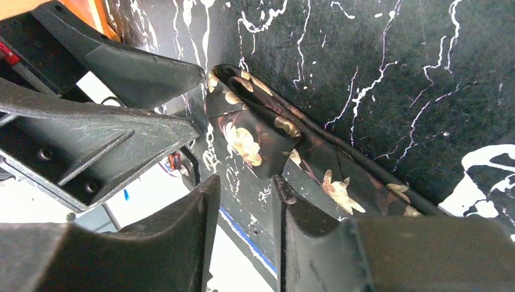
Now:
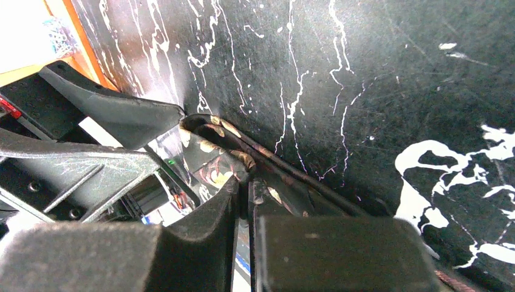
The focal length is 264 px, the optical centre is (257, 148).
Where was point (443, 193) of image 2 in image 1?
[503, 190]
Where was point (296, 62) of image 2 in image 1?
[385, 50]
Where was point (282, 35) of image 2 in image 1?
[379, 21]
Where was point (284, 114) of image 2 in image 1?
[349, 97]
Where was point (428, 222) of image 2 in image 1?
[475, 212]
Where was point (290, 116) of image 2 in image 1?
[356, 100]
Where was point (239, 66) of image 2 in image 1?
[309, 41]
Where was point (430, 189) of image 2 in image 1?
[491, 185]
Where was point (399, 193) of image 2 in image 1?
[455, 185]
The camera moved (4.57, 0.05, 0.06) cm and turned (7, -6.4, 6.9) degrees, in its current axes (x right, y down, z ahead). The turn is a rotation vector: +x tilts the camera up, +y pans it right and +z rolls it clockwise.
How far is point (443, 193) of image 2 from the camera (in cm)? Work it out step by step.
Match in image 1: (503, 190)
Lens distortion: small
Corrected for the turn = (503, 190) rotated by (-7, 6.4, -6.9) degrees = (577, 195)
Disparity in x = 577 − 443 = 134 px
Pixels from centre = 577 − 257 = 320 px
Depth = (focal length × move right − pixels from centre × move ahead) ÷ disparity = (264 × 4.57 − 320 × 0.06) ÷ 134 = (1206.48 − 19.2) ÷ 134 = 1187.28 ÷ 134 = 8.9 cm
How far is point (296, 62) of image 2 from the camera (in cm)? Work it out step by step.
Match in image 1: (385, 50)
Lens distortion: small
Corrected for the turn = (385, 50) rotated by (-7, 6.4, -6.9) degrees = (406, 64)
Disparity in x = 406 − 296 = 110 px
Pixels from centre = 406 − 257 = 149 px
Depth = (focal length × move right − pixels from centre × move ahead) ÷ disparity = (264 × 4.57 − 149 × 0.06) ÷ 110 = (1206.48 − 8.94) ÷ 110 = 1197.54 ÷ 110 = 10.9 cm
